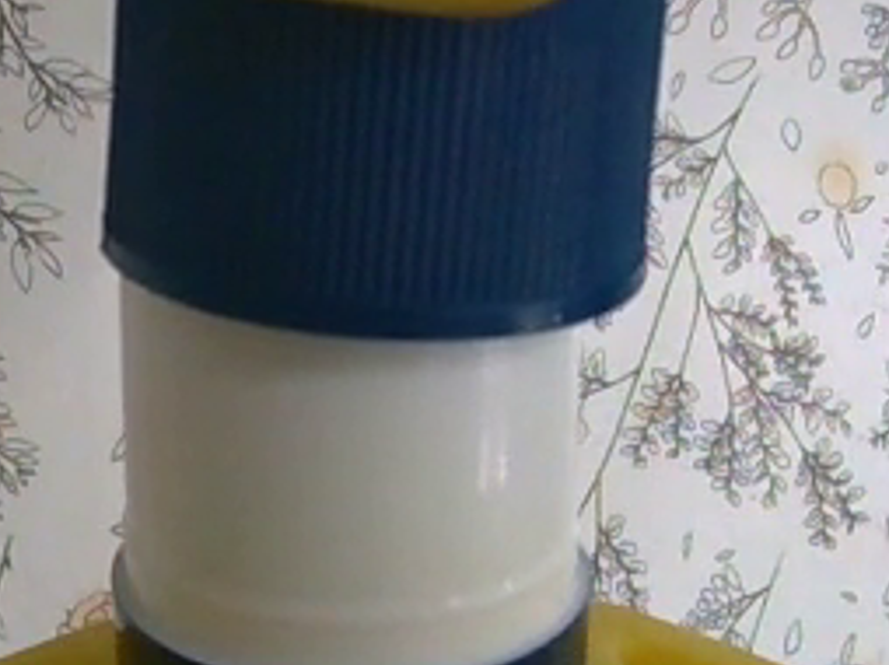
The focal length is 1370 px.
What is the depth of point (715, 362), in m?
0.25
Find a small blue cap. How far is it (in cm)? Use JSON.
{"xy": [344, 169], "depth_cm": 5.7}
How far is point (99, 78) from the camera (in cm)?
22.7
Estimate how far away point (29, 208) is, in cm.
22.0
